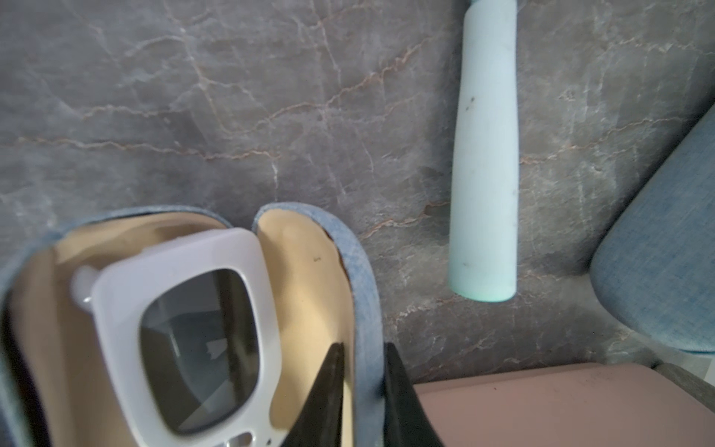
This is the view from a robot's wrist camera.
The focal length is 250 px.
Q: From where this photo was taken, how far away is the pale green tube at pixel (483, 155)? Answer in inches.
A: 3.5 inches
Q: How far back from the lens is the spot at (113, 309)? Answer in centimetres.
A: 6.6 centimetres
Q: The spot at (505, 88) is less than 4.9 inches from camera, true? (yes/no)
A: yes
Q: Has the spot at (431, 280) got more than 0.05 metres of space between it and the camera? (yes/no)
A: yes
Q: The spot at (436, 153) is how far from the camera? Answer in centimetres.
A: 11.1 centimetres
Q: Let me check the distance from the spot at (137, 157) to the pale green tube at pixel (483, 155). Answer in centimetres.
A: 12.3 centimetres
